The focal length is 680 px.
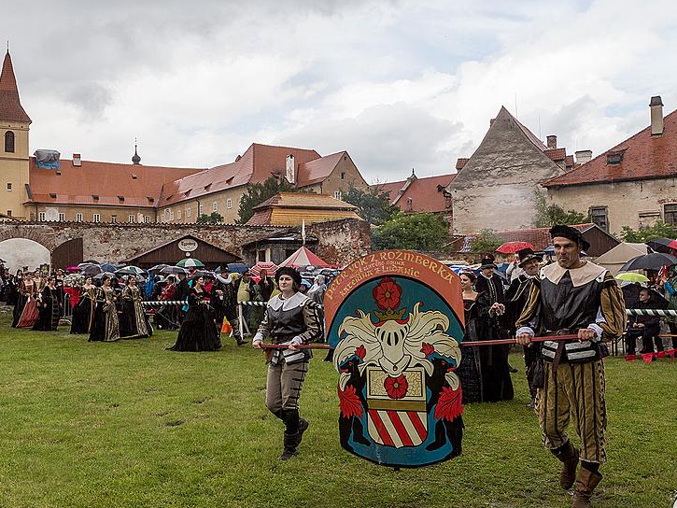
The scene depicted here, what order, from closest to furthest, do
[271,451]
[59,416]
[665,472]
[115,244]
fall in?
1. [665,472]
2. [271,451]
3. [59,416]
4. [115,244]

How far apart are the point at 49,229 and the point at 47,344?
18.0m

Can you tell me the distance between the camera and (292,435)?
6225 millimetres

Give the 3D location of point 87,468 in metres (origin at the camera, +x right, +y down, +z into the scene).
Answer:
(-2.18, 1.86, 5.93)

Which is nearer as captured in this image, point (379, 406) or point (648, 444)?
point (379, 406)

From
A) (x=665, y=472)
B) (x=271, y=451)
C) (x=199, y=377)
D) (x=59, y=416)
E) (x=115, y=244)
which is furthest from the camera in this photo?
(x=115, y=244)

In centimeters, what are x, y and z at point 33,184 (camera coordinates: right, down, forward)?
(-3355, -764, 7576)

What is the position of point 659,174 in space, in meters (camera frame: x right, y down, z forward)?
(17.52, -4.36, 36.82)

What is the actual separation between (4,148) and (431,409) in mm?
77787

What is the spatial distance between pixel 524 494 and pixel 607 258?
15.0m

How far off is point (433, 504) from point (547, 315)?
5.31ft

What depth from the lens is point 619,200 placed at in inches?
1506

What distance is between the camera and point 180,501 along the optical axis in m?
5.09

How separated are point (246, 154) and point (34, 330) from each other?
59893 millimetres

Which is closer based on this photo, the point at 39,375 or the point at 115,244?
the point at 39,375

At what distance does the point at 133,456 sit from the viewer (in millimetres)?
6272

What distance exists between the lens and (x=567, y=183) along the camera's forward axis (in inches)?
1579

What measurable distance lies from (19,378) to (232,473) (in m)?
6.45

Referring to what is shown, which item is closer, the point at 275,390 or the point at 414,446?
the point at 414,446

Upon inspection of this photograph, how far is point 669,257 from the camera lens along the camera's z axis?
13.0m

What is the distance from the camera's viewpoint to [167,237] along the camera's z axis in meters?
34.4

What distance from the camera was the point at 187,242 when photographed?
101 feet

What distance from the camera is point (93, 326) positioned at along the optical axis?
16241 millimetres
